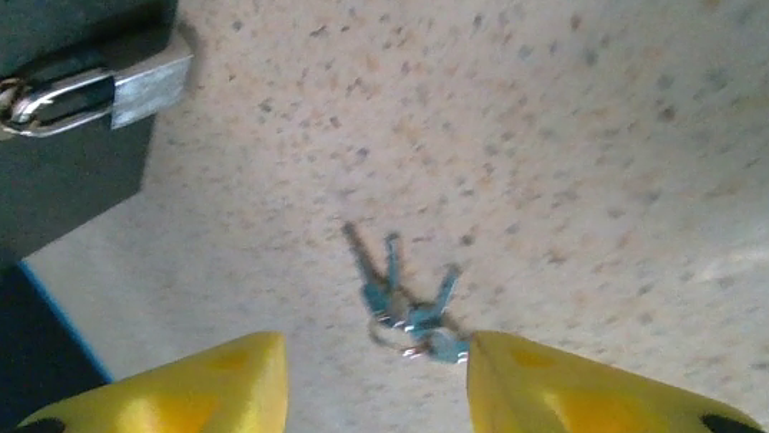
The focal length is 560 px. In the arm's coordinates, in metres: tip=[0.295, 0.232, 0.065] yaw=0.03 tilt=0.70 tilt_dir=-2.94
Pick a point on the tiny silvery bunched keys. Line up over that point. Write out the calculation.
Tiny silvery bunched keys: at (408, 316)
Going straight down, the gripper lands at: (528, 201)
Offset right in the picture ≈ -0.032 m
Offset up in the picture ≈ -0.061 m
Picture right, in the arm's axes = (cos(yaw), sin(yaw)) = (cos(0.03), sin(0.03)) = (1.000, 0.030)
Picture up, in the arm's axes = (-sin(yaw), cos(yaw)) = (-0.030, 1.000)
Move = offset right · picture right + offset up · picture up = -0.032 · (1.000, 0.030) + (-0.061) · (-0.030, 1.000) = (-0.030, -0.062) m
Goal = tip + move = (0.295, 0.232) + (-0.030, -0.062) = (0.265, 0.170) m
Distance to move = √((-0.030)² + (-0.062)²) = 0.069 m
Lined up already (within 0.02 m)? 0.069 ≥ 0.02, so no
